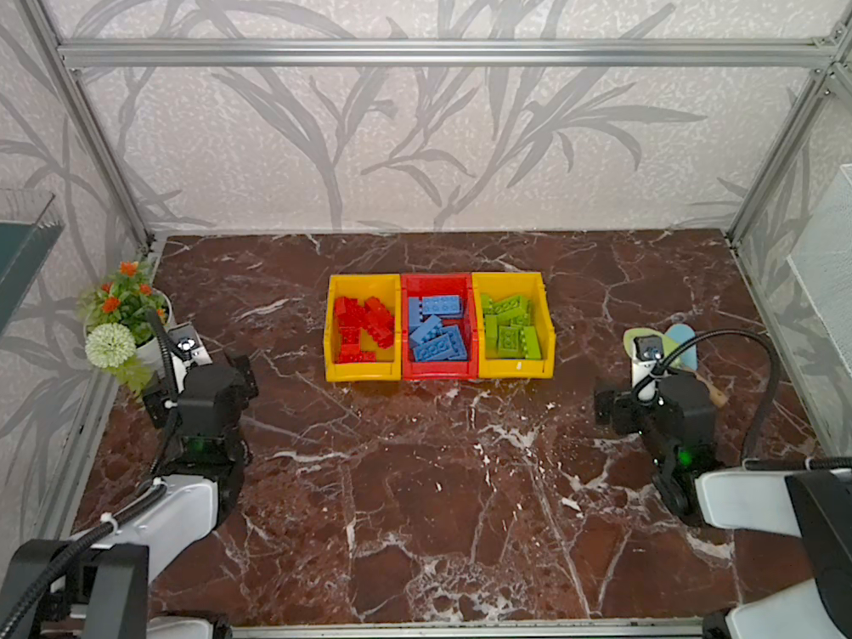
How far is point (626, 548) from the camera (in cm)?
85.3
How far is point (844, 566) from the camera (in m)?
0.459
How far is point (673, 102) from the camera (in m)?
1.057
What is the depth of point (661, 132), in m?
1.106
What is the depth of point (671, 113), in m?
1.072
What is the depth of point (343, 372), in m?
0.995
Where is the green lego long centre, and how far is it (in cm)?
(503, 339), 104.4 cm
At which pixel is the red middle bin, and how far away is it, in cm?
(416, 286), 111.2 cm
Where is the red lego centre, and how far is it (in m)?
(352, 317), 1.040 m
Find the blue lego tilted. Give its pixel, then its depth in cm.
(434, 341), 103.6 cm
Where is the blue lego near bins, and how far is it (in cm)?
(431, 305), 107.9 cm
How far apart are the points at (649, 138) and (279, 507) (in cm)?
87.3
